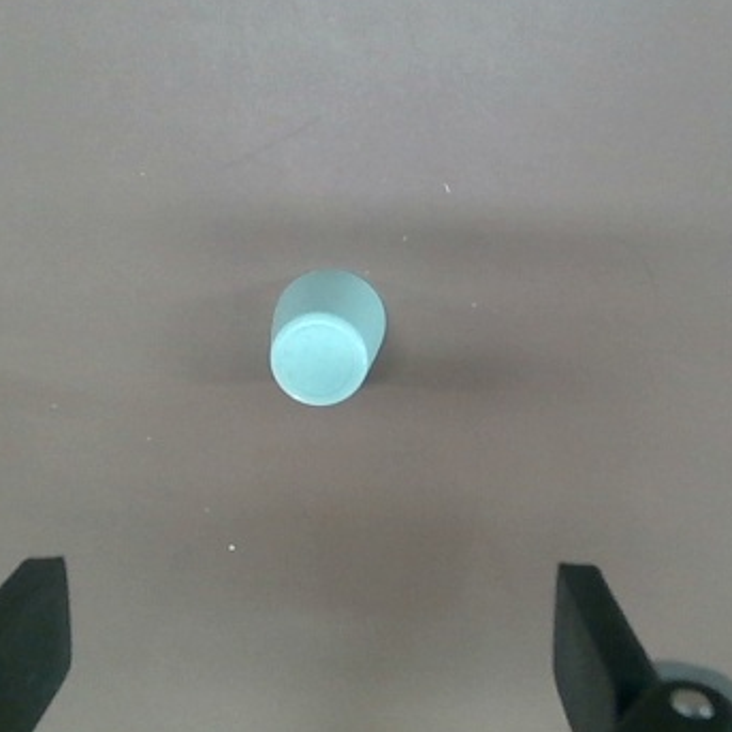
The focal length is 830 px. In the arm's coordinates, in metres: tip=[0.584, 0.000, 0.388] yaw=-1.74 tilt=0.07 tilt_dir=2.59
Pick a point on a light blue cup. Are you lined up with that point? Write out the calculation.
Light blue cup: pixel (329, 312)
Spot straight below the gripper: (368, 264)
Error right in the picture ≈ -0.021 m
Error up in the picture ≈ -0.016 m
Picture right, in the arm's axes = (cos(yaw), sin(yaw)) = (cos(-1.74), sin(-1.74)) = (-0.168, -0.986)
Picture up, in the arm's axes = (-sin(yaw), cos(yaw)) = (0.986, -0.168)
Move = error right · picture right + error up · picture up = -0.021 · (-0.168, -0.986) + (-0.016) · (0.986, -0.168) = (-0.012, 0.023) m
Target = tip + move = (0.584, 0.000) + (-0.012, 0.023) = (0.572, 0.023) m
Distance to move = √((-0.012)² + 0.023²) = 0.026 m
Lined up (within 0.02 m)? 0.026 ≥ 0.02, so no
